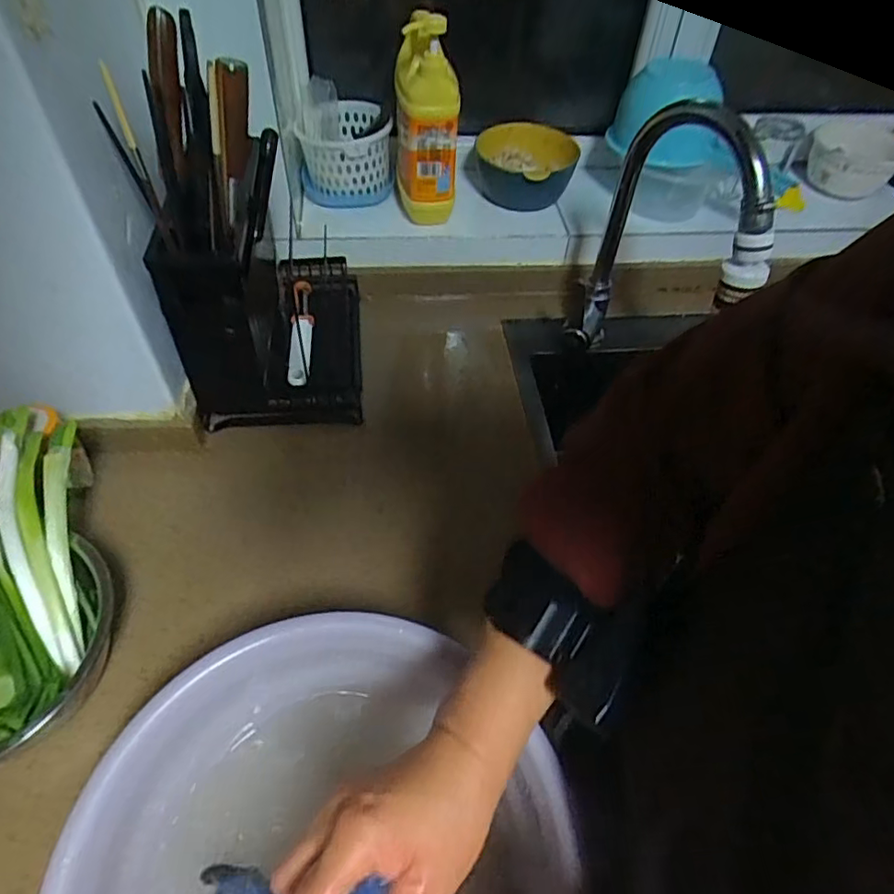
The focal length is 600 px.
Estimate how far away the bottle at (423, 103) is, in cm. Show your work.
Edge pixels: (427, 10), (427, 225)
Physical size ~ 27.9 cm
Apparent size = 225 - 10 = 215 px
Distance from the camera = focal length * physical size / apparent size = 600 * 27.9 / 215 = 77.9 cm
